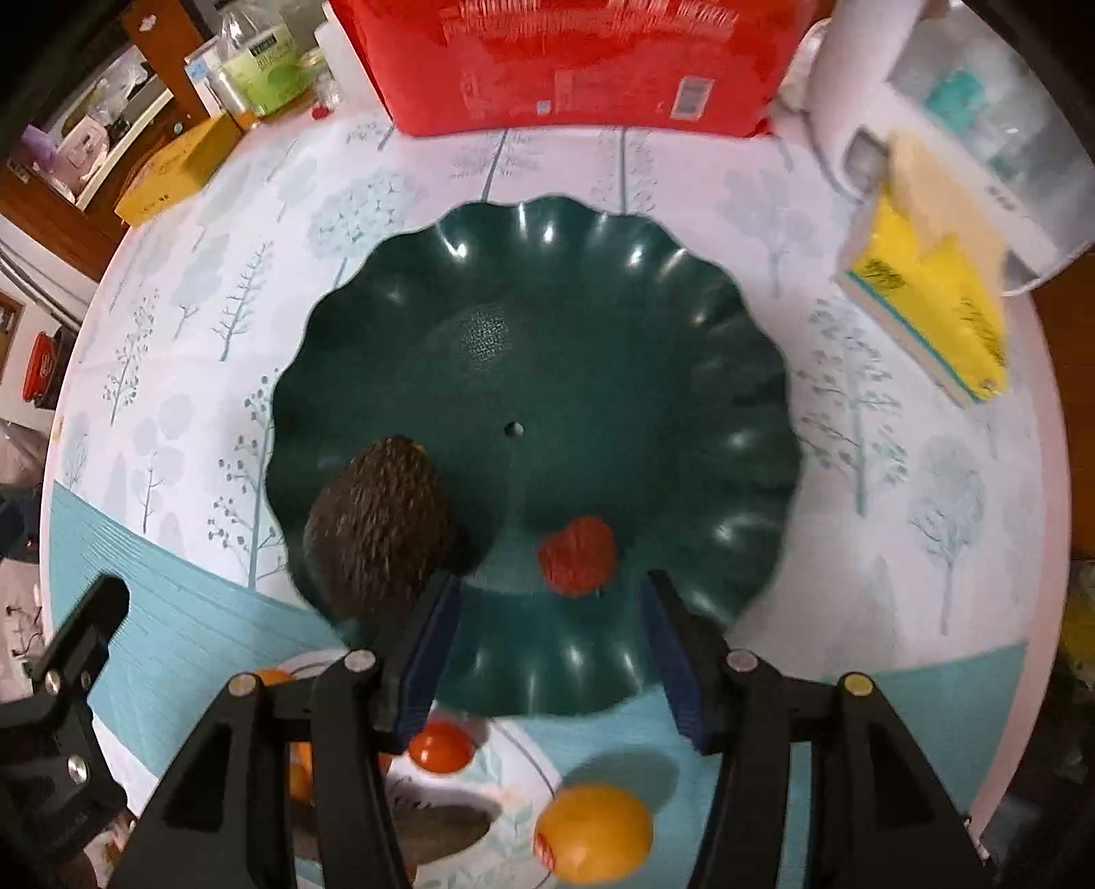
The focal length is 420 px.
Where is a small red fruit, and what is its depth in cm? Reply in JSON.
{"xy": [577, 554], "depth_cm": 15.0}
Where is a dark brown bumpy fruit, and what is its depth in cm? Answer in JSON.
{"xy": [384, 527], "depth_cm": 13.2}
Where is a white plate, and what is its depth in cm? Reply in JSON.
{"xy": [521, 821], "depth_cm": 16.1}
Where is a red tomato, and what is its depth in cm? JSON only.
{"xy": [442, 746], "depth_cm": 15.0}
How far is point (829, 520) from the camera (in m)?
0.179
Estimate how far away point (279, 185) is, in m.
0.234
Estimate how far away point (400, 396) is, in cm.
19.2
